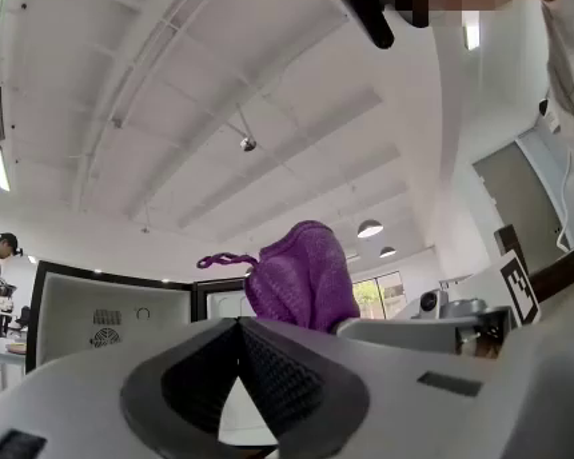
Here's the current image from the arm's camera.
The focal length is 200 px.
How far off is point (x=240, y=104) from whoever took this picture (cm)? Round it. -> 222cm.
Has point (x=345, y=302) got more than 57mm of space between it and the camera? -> Yes.
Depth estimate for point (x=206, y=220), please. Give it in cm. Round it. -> 436cm.
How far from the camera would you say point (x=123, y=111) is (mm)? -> 1701mm.
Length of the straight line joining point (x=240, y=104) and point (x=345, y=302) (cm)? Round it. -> 270cm.
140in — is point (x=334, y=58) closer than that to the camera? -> Yes.
